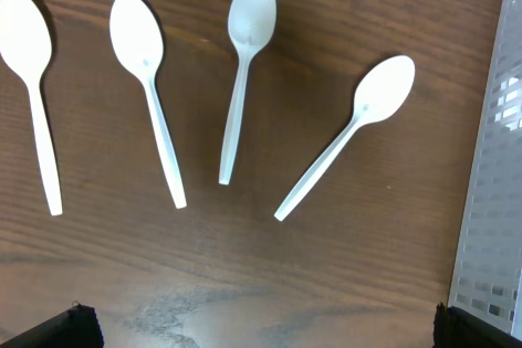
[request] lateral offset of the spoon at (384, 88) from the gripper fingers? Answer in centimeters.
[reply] right 10.0 cm
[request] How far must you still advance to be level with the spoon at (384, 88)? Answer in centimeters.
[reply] around 23.4 cm
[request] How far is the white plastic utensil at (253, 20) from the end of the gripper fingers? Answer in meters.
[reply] around 0.262 m
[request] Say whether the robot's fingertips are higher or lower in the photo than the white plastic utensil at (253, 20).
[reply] lower
